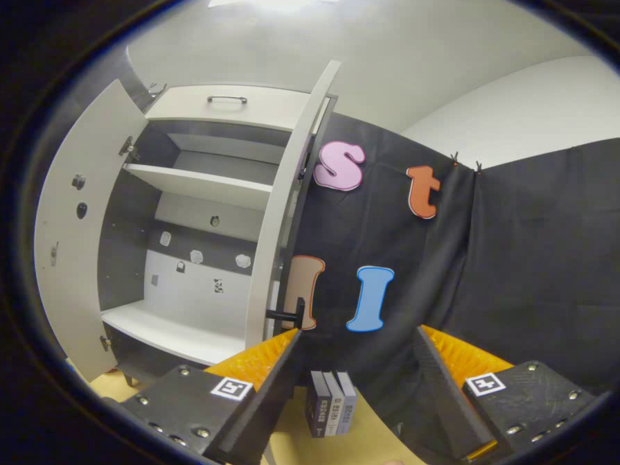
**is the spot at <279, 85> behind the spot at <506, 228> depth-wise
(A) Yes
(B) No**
B

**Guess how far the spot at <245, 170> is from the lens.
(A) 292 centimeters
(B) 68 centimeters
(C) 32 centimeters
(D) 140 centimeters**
B

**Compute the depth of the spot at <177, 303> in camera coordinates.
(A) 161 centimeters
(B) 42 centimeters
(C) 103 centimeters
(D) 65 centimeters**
D

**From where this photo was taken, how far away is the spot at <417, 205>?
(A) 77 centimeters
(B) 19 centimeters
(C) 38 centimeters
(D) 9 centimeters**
A

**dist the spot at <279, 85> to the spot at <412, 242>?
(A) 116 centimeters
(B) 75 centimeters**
B

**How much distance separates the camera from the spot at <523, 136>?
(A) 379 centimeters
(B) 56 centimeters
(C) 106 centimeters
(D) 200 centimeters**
B

